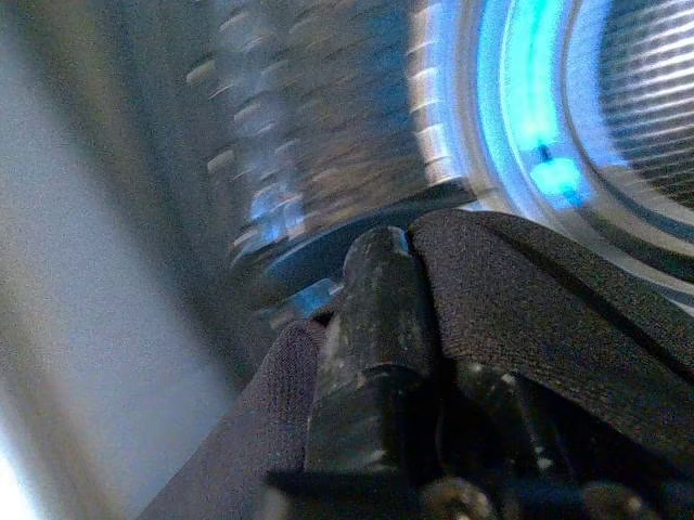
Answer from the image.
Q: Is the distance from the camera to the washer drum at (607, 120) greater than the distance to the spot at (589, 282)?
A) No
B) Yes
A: B
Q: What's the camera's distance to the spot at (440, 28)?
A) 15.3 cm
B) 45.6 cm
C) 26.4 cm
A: B
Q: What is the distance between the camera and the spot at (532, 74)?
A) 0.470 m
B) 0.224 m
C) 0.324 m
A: A
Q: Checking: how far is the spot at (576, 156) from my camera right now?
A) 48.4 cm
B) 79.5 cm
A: A
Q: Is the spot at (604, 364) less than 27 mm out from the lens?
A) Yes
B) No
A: B
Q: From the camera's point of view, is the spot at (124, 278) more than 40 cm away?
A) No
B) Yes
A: A
